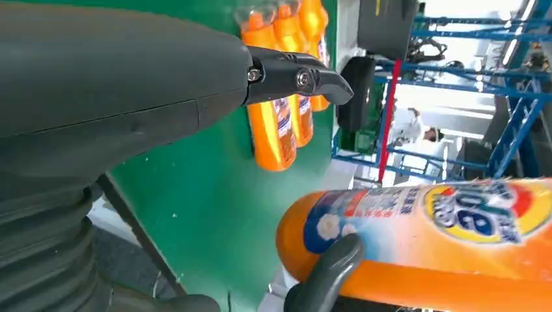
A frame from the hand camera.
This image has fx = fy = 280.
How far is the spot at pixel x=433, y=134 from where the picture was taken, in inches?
Its depth is about 152.9 inches.
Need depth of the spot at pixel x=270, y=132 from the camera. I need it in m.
Depth: 0.448 meters.
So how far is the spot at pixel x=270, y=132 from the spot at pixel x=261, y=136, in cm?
Around 1.8 centimeters, point to point.
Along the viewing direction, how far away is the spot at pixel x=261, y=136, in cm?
I'd estimate 45.6 centimeters.
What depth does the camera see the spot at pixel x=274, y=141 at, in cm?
Around 45.8 centimeters.
